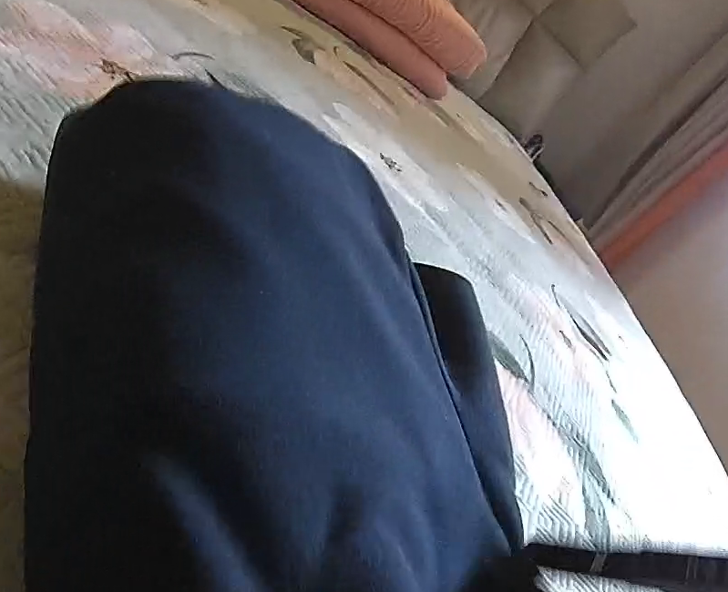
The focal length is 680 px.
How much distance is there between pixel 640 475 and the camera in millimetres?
719

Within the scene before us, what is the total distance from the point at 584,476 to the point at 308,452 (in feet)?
1.513

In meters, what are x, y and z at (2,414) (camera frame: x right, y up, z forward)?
(-0.127, -0.037, 0.213)

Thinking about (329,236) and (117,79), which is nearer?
(329,236)

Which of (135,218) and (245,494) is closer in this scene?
(245,494)

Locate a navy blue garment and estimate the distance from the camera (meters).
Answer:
(240,359), 0.190 meters

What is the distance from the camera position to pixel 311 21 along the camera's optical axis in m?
1.212

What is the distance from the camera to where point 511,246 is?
100.0cm

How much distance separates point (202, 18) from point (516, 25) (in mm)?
1527

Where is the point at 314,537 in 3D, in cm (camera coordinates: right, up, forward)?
(-1.3, -6.3, 17.1)

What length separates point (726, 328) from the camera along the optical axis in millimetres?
2026

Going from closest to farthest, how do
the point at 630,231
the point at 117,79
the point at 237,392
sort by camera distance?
the point at 237,392
the point at 117,79
the point at 630,231

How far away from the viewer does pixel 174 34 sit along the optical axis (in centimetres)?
63.7

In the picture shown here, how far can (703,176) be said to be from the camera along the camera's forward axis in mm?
2207

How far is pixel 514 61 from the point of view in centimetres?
209.8

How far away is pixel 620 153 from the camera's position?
248.6cm

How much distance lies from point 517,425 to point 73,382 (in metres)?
0.422

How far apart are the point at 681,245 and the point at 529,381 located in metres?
1.925
